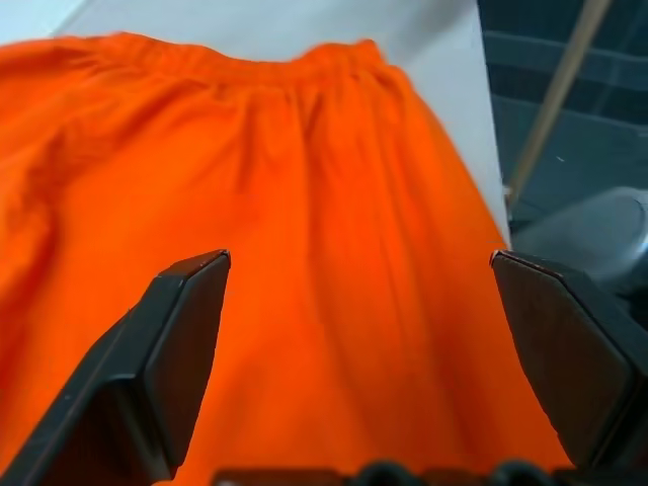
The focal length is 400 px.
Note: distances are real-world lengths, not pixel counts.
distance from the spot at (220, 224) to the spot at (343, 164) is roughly 2.8 inches
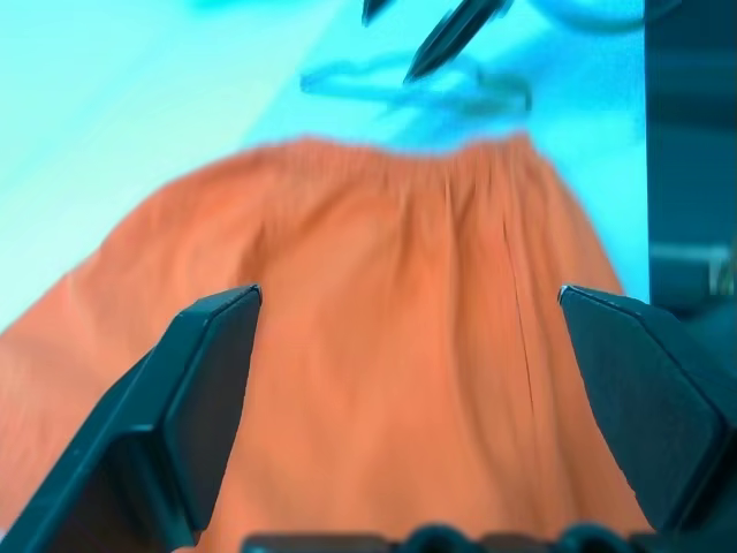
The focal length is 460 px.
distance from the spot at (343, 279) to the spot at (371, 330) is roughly 1.8 inches
